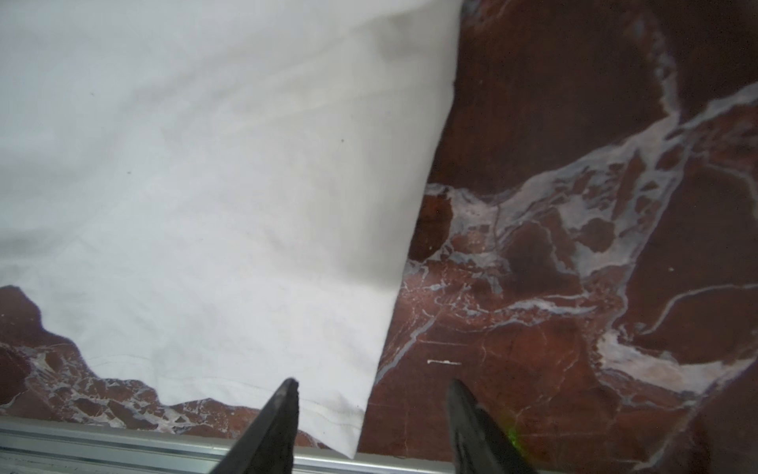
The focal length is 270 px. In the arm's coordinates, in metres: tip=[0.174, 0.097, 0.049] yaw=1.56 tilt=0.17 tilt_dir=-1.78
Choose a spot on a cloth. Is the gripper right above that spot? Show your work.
Cloth: at (219, 137)
Where the gripper would land: (380, 308)
Error right in the picture ≈ -0.067 m
Error up in the picture ≈ 0.075 m
Picture right, in the arm's axes = (cos(yaw), sin(yaw)) = (cos(1.56), sin(1.56)) = (0.011, 1.000)
Picture up, in the arm's axes = (-sin(yaw), cos(yaw)) = (-1.000, 0.011)
Move = error right × picture right + error up × picture up = -0.067 × (0.011, 1.000) + 0.075 × (-1.000, 0.011) = (-0.076, -0.066) m
Goal = tip + move = (0.174, 0.097) + (-0.076, -0.066) = (0.098, 0.031) m
Distance to move = √((-0.076)² + (-0.066)²) = 0.101 m
Lined up (within 0.02 m)? 0.101 ≥ 0.02, so no
